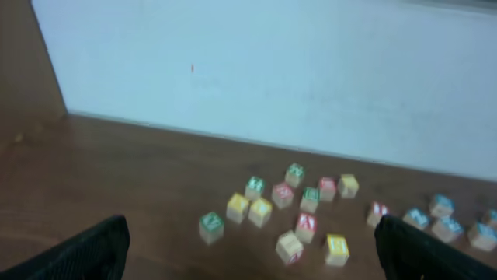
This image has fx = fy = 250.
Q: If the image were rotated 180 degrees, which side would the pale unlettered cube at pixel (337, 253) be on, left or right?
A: Left.
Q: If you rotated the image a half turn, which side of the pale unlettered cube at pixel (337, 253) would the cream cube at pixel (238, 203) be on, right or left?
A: Right.
